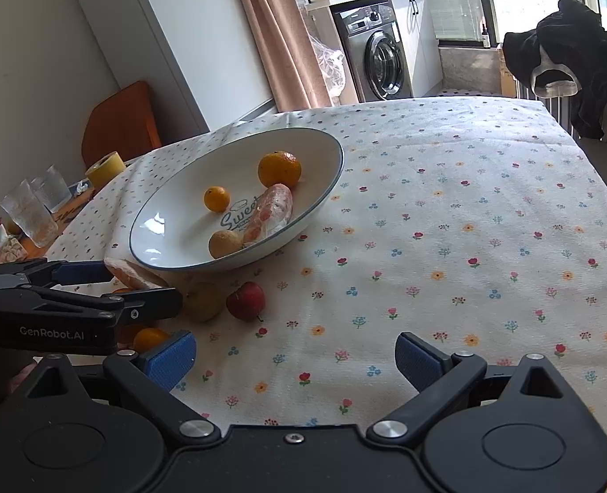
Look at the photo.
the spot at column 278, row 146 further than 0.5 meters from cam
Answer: no
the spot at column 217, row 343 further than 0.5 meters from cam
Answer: no
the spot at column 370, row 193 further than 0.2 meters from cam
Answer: yes
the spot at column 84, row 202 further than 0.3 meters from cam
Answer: yes
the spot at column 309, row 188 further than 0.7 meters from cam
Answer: no
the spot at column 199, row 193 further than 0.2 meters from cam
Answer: yes
